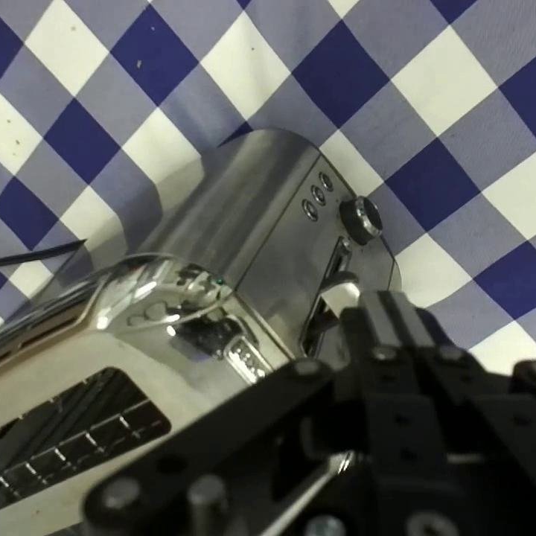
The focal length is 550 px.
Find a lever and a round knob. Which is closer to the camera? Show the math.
Lever: pixel (342, 289), depth: about 22.8 cm
Round knob: pixel (362, 219), depth: about 30.6 cm
Compare the depths: 22.8 < 30.6
Closer to the camera: lever
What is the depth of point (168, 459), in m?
0.09
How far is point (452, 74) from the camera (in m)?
0.31
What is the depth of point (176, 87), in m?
0.35
